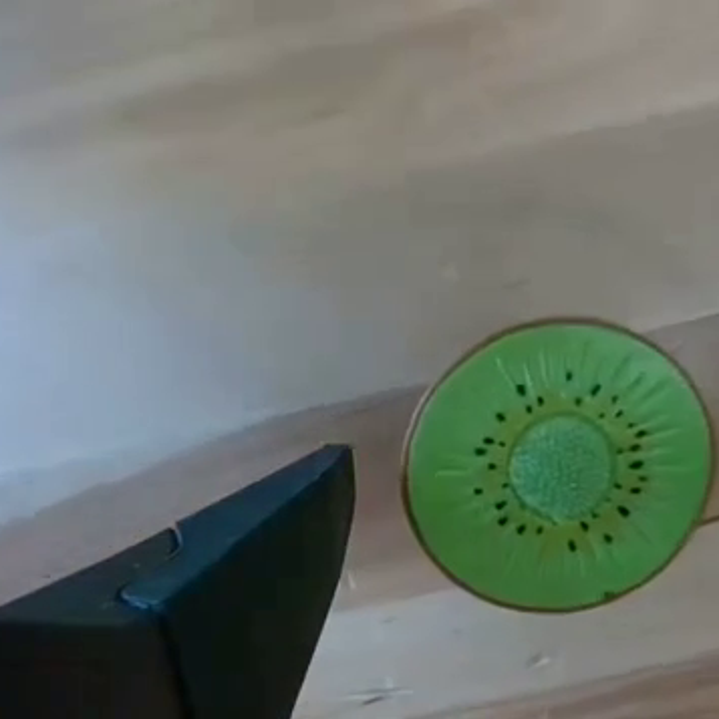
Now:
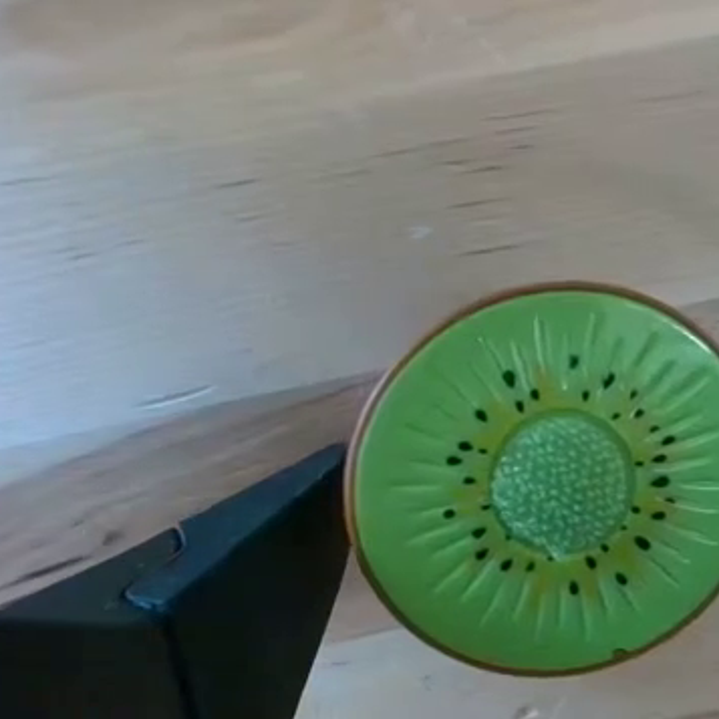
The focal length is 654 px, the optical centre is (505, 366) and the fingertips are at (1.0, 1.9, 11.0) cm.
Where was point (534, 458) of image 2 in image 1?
[541, 448]
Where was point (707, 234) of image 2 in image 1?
[677, 271]
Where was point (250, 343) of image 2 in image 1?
[308, 367]
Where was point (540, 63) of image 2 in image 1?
[543, 138]
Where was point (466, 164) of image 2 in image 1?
[484, 220]
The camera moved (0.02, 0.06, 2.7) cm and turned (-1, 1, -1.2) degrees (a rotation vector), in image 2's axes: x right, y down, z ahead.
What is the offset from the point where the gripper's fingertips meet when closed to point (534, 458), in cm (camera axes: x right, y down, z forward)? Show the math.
In image 1: (541, 448)
Lens distortion: small
With the camera's turn undone = (541, 448) rotated by (1, -1, 1.2) degrees = (528, 437)
Shift in y = 437 - 458 = -21 px
Pixels from centre = 437 - 366 = 71 px
Depth = (focal length · move down - pixels from centre · move ahead) / shift = (654 · 0.06 - 71 · 2.7) / (-21) = (39.24 - 191.7) / (-21) = -152.46 / (-21) = 7.3 cm
Right of the camera = (x - centre x) · depth / focal length = (534 - 505) · 7.3 / 654 = 0.3 cm
Down from the camera = (y - centre y) · depth / focal length = (458 - 366) · 7.3 / 654 = 1.0 cm
From the fingertips = (right, down, depth) - fingertips = (0.3, 1.0, 7.3) - (1.0, 1.9, 11.0) = (-0.7, -0.9, -3.7) cm
Between the fingers? no
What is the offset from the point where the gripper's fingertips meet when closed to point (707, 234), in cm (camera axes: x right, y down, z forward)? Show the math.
In image 1: (677, 271)
Lens distortion: small
With the camera's turn undone = (677, 271) rotated by (1, -1, 1.2) degrees = (667, 263)
Shift in x = 667 - 707 = -40 px
Pixels from centre = 667 - 505 = 162 px
Depth = (focal length · move right - pixels from centre · move ahead) / shift = (654 · 0.02 - 162 · 2.7) / (-40) = (13.08 - 437.4) / (-40) = -424.32 / (-40) = 10.6 cm
Right of the camera = (x - centre x) · depth / focal length = (707 - 505) · 10.6 / 654 = 3.3 cm
Down from the camera = (y - centre y) · depth / focal length = (234 - 366) · 10.6 / 654 = -2.1 cm
From the fingertips = (right, down, depth) - fingertips = (3.3, -2.1, 10.6) - (1.0, 1.9, 11.0) = (2.3, -4.0, -0.4) cm
Between the fingers? no
